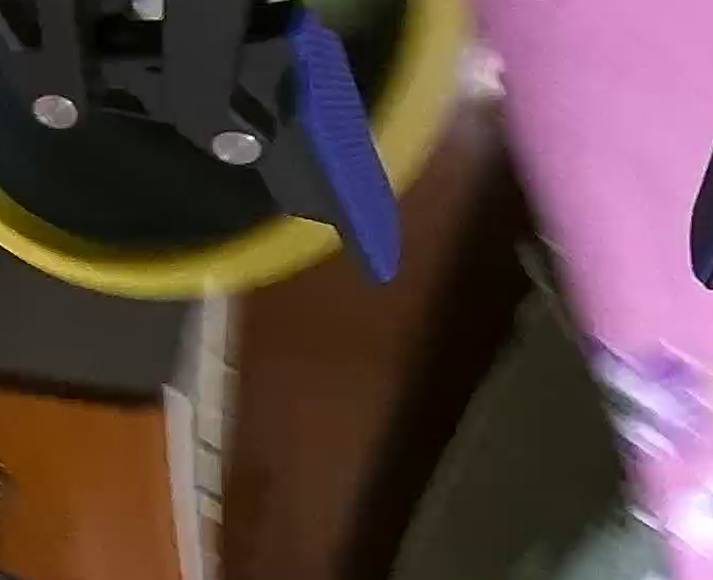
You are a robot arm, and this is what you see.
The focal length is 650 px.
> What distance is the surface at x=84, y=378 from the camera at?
The surface at x=84, y=378 sits about 52.6cm away.
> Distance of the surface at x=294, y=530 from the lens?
The depth is 173.0cm.
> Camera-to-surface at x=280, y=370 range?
The depth is 135.2cm.
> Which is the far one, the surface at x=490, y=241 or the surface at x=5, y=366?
The more distant is the surface at x=490, y=241.
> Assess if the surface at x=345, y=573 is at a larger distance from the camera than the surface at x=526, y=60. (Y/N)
Y
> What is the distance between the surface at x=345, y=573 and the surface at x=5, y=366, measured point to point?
About 158.9cm apart.
